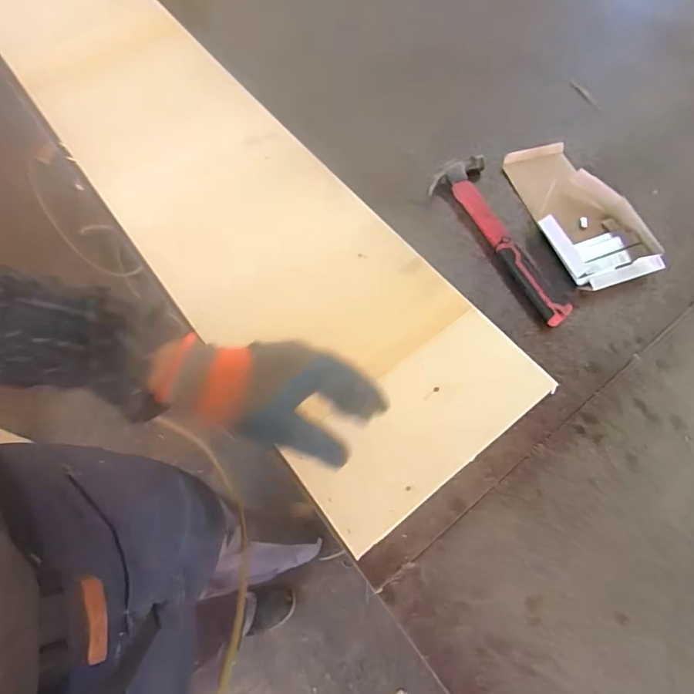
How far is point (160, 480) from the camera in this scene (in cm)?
59.5

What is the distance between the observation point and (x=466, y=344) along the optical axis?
60.7 cm

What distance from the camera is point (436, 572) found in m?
0.526

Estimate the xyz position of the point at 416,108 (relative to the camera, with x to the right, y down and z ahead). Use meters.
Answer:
(0.202, -0.700, 1.318)

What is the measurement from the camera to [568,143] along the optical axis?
2.558ft

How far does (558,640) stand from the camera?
49.3cm

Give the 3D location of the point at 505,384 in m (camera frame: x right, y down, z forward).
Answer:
(0.203, 0.048, 0.576)

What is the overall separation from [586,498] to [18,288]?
62.3 centimetres

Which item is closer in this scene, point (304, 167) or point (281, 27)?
point (304, 167)

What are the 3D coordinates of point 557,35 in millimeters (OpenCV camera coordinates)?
(517, -767, 1105)

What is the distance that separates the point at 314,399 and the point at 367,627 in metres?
1.000

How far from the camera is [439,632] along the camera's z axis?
0.503 meters

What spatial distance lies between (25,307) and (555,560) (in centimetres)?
58.6

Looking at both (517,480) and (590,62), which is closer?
(517,480)

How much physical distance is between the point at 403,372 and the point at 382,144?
104.7 centimetres

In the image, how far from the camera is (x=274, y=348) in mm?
374

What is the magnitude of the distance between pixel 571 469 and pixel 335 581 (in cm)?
82.1

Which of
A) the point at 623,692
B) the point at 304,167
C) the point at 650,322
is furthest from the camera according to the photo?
the point at 304,167

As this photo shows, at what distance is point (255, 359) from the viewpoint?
36.9 centimetres

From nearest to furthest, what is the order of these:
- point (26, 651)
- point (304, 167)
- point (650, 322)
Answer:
1. point (26, 651)
2. point (650, 322)
3. point (304, 167)

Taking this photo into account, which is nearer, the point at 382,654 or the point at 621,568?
the point at 621,568

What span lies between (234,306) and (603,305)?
1.827 ft

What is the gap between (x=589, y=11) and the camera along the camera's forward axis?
104.8 centimetres
